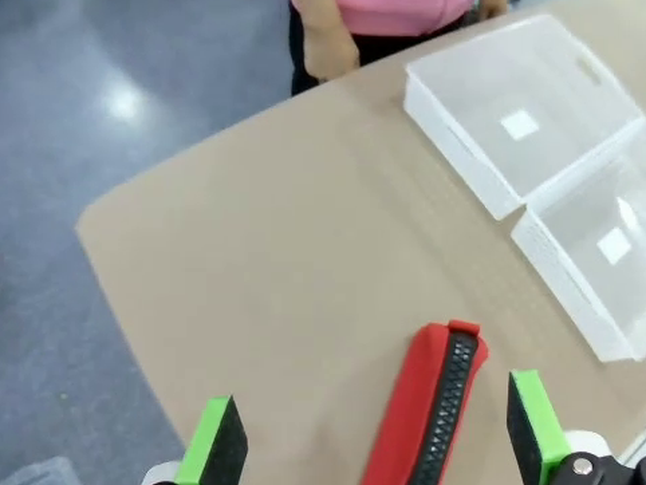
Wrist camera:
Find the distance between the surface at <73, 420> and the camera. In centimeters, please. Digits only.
125
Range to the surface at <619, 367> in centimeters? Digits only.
50
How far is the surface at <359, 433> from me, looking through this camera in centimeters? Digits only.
46
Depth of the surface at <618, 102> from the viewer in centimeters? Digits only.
59
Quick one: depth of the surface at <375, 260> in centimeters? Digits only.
53
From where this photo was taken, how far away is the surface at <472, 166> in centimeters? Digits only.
54
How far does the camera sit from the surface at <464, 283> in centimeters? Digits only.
53
